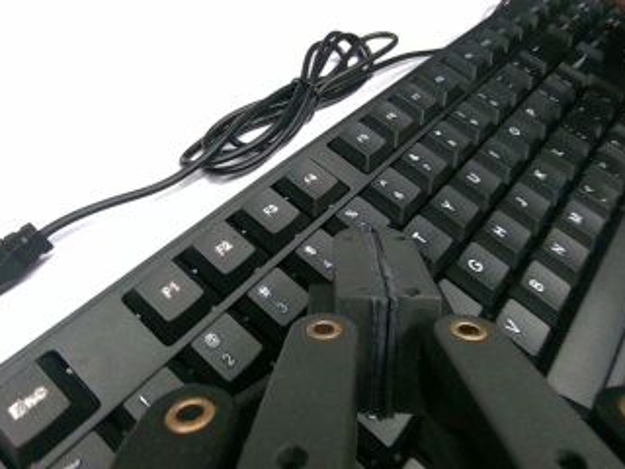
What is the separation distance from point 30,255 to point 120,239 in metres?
0.025

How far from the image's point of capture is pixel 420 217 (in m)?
0.139

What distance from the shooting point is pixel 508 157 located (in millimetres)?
162

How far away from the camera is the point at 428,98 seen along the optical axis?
174mm

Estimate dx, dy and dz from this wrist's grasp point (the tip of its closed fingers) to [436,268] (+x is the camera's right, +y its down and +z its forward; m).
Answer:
(0.024, 0.003, 0.019)

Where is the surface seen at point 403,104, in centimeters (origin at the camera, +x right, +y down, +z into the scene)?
(3.7, -5.3, 17.2)

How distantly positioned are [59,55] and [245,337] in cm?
16.8

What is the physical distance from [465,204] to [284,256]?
0.067 m

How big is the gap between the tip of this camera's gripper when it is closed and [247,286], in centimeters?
3.5

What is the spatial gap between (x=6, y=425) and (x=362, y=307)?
8.1cm

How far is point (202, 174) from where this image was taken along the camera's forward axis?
0.541 ft

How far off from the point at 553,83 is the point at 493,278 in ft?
0.410

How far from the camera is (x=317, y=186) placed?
140 mm

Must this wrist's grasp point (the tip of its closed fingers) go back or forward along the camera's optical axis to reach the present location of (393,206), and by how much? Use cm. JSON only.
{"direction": "forward", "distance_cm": 2.8}

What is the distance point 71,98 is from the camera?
0.181m

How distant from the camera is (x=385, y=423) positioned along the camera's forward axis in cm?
10.0

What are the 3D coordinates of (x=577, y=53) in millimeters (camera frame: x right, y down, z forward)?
(141, -96, 217)

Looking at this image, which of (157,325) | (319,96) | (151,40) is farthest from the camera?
(151,40)

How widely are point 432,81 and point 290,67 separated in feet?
0.235

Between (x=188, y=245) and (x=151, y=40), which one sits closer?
(x=188, y=245)

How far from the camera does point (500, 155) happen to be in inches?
6.39

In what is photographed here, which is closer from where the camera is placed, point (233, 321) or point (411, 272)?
point (411, 272)

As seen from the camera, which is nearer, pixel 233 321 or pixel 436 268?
pixel 233 321

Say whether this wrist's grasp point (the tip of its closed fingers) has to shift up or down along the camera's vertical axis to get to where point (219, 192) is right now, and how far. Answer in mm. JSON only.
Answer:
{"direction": "up", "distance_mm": 23}

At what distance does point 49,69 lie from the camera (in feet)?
0.621

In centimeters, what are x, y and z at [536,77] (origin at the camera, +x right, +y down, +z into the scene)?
(10.9, -7.6, 20.0)

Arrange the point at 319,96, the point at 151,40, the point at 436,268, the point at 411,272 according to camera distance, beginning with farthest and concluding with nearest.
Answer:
the point at 151,40, the point at 319,96, the point at 436,268, the point at 411,272
